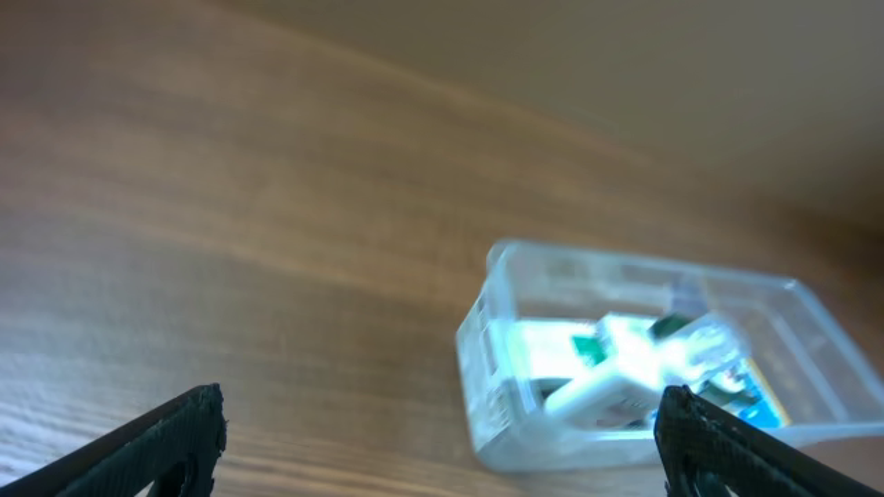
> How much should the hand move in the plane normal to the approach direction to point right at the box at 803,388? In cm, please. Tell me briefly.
You'd move 30.9 cm to the right and 20.2 cm down.
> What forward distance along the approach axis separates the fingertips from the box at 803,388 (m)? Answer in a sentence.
The gripper's remaining advance to be level with the box at 803,388 is 0.219 m.
